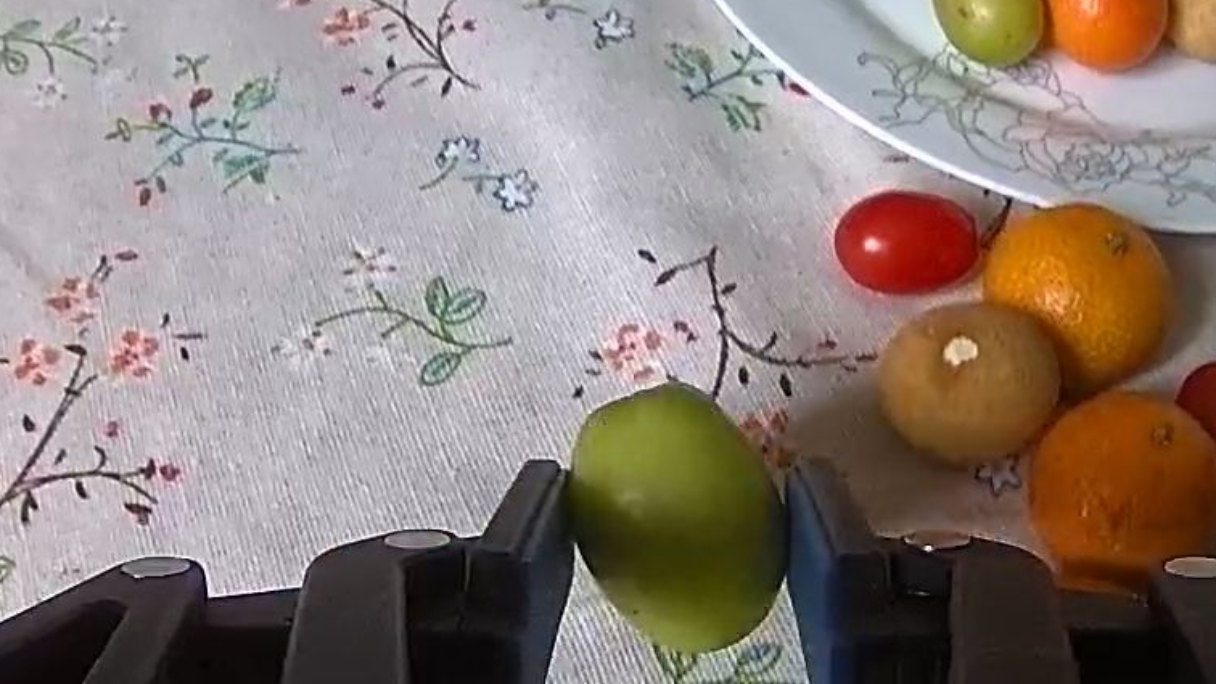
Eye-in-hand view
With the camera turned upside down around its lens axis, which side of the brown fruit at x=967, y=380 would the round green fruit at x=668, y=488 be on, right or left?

right

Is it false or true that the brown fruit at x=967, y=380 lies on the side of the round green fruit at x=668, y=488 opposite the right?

false

